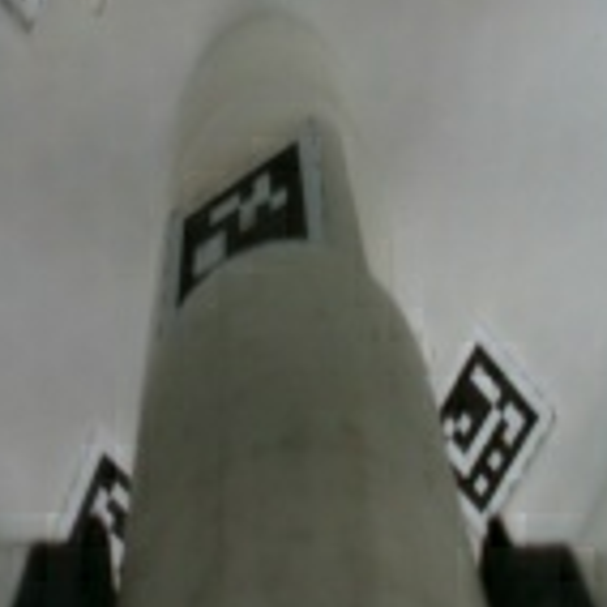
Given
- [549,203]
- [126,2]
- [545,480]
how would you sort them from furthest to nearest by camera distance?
1. [545,480]
2. [549,203]
3. [126,2]

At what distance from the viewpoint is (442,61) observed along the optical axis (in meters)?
0.14

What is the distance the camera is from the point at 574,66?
144mm

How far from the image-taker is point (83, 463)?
0.16 m

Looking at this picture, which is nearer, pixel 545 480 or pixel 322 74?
pixel 322 74

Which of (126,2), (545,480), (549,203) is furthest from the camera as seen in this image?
(545,480)

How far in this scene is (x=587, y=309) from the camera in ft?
0.53

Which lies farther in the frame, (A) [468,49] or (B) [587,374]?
(B) [587,374]

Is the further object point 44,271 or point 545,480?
point 545,480

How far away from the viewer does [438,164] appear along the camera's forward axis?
148 mm

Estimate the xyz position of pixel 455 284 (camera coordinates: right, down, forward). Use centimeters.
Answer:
(3.4, -0.3, 15.6)

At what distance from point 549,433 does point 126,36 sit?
0.368ft

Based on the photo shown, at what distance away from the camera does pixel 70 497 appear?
16.1 centimetres

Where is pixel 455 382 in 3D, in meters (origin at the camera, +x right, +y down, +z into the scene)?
(0.036, 0.010, 0.163)

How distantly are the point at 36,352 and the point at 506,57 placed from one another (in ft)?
0.36

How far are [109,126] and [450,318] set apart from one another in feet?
0.26

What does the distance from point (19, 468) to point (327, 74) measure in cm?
8.9

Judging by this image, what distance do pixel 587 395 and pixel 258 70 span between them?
0.09 meters

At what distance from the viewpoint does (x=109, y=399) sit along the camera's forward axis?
0.15 m

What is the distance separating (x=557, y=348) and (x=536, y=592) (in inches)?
3.36

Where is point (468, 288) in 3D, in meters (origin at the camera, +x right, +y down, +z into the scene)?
(0.037, -0.002, 0.156)

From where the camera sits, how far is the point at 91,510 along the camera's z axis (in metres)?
0.16

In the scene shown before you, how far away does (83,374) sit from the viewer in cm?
15.3
